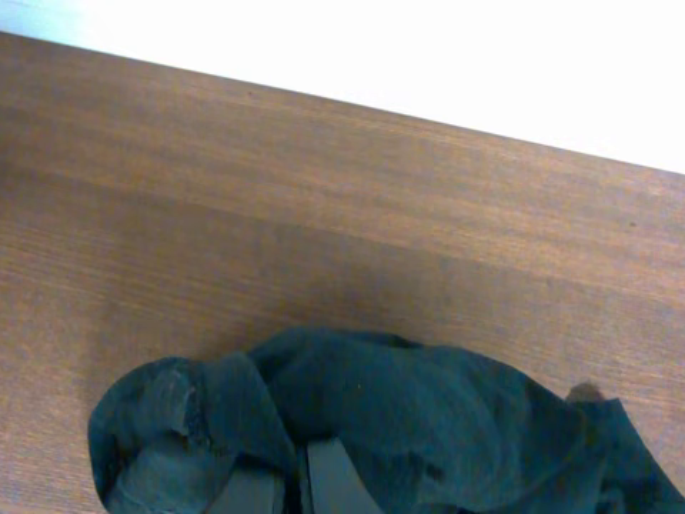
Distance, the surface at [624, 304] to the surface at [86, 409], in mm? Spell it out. Four hundred forty-seven millimetres.
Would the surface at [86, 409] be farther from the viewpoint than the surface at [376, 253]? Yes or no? No.
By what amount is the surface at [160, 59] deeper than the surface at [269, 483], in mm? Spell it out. Three hundred eighty-seven millimetres.
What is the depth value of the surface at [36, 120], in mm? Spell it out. Four hundred four millimetres.
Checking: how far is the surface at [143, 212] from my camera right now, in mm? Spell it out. Three hundred eighty-five millimetres.
